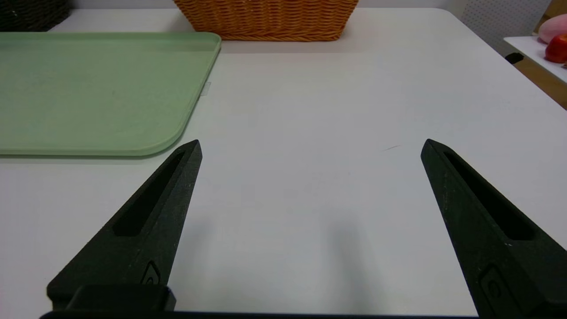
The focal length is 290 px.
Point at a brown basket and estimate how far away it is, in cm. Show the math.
Position in the image: (253, 20)
Edges: (189, 20), (347, 20)
Size in the image = 347 - 189 = 158 px
Actual size ≈ 23.2 cm
Distance = focal length × actual size / size in the image = 290 × 23.2 / 158 = 42.6 cm
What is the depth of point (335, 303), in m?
0.168
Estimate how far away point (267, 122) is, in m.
0.298
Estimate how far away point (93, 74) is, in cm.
37.2
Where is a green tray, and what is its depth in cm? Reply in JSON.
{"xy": [101, 89], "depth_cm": 34.4}
